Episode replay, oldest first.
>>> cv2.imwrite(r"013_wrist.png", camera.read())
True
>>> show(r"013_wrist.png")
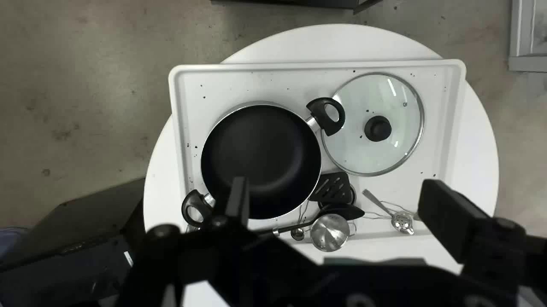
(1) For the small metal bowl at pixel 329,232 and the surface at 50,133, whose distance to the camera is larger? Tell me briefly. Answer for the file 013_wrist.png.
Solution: Looks like the surface at 50,133.
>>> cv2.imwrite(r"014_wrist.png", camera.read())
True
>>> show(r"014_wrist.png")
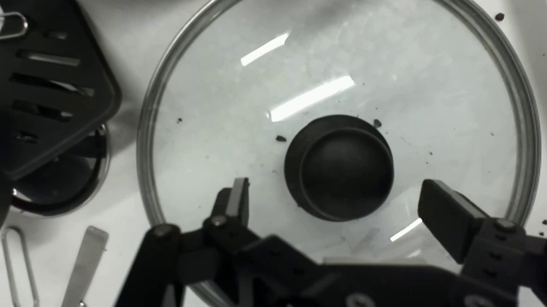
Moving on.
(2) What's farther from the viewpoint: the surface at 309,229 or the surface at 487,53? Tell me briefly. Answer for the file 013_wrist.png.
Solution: The farther one is the surface at 487,53.
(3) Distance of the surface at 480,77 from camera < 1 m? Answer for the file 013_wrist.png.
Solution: No
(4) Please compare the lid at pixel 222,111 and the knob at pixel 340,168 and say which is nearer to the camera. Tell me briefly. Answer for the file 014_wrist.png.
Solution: Closer: the knob
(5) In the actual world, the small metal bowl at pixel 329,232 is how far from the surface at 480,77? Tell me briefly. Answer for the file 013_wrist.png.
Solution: approx 1.34 m
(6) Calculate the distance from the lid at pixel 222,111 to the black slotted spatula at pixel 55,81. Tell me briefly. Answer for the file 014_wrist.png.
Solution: My estimate is 0.10 m.
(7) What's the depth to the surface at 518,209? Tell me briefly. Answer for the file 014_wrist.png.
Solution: Roughly 0.20 m.
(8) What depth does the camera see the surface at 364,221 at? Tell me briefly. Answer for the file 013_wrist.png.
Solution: Depth: 0.82 m.
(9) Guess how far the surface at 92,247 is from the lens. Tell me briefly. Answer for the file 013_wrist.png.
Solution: The camera is 1.04 m from the surface at 92,247.
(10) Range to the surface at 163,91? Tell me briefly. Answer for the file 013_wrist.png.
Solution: I'd say 1.43 m.
